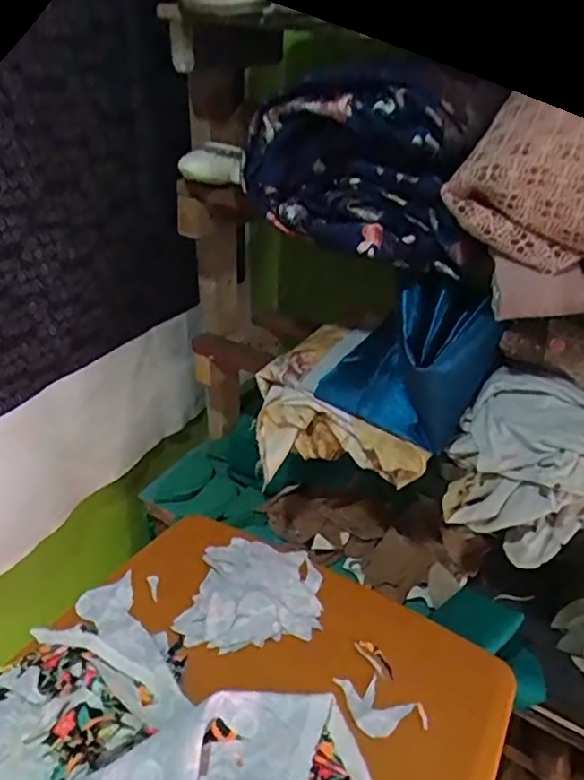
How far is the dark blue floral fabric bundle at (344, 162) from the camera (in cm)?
69.5
